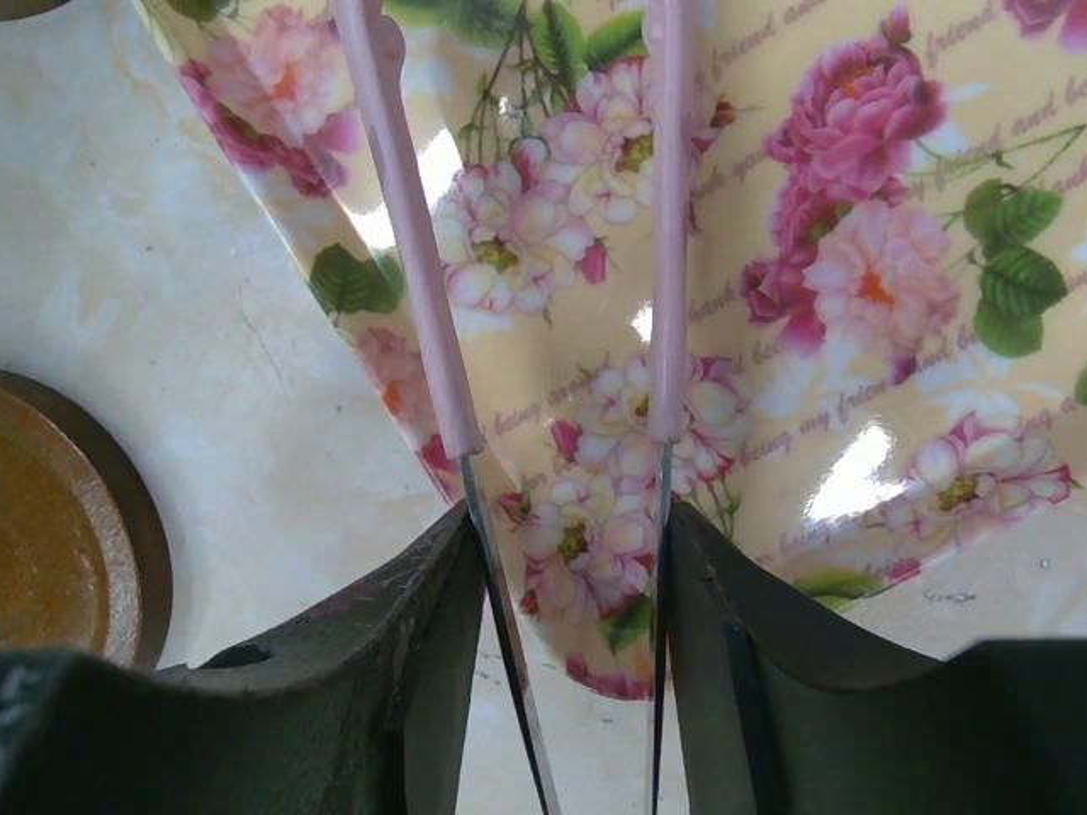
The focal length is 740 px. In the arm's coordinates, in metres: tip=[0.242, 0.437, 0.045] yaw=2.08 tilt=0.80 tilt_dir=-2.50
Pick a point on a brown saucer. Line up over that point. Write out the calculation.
Brown saucer: pixel (22, 559)
Where the gripper would land: (593, 491)
Offset right in the image ≈ -0.154 m
Offset up in the image ≈ -0.023 m
Image right, in the arm's axes = (cos(yaw), sin(yaw)) = (cos(2.08), sin(2.08)) = (-0.487, 0.873)
Image up, in the arm's axes = (-sin(yaw), cos(yaw)) = (-0.873, -0.487)
Move = offset right × image right + offset up × image up = -0.154 × (-0.487, 0.873) + (-0.023) × (-0.873, -0.487) = (0.095, -0.123) m
Goal = tip + move = (0.242, 0.437) + (0.095, -0.123) = (0.337, 0.314) m
Distance to move = √(0.095² + (-0.123)²) = 0.155 m
Lined up to begin with (within 0.02 m)? 0.155 ≥ 0.02, so no
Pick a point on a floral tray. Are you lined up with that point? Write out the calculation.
Floral tray: pixel (1002, 202)
Where the gripper would land: (593, 491)
Offset right in the image ≈ 0.087 m
Offset up in the image ≈ 0.064 m
Image right, in the arm's axes = (cos(yaw), sin(yaw)) = (cos(2.08), sin(2.08)) = (-0.487, 0.873)
Image up, in the arm's axes = (-sin(yaw), cos(yaw)) = (-0.873, -0.487)
Move = offset right × image right + offset up × image up = 0.087 × (-0.487, 0.873) + 0.064 × (-0.873, -0.487) = (-0.098, 0.045) m
Goal = tip + move = (0.242, 0.437) + (-0.098, 0.045) = (0.144, 0.482) m
Distance to move = √((-0.098)² + 0.045²) = 0.108 m
Lined up (within 0.02 m)? 0.108 ≥ 0.02, so no
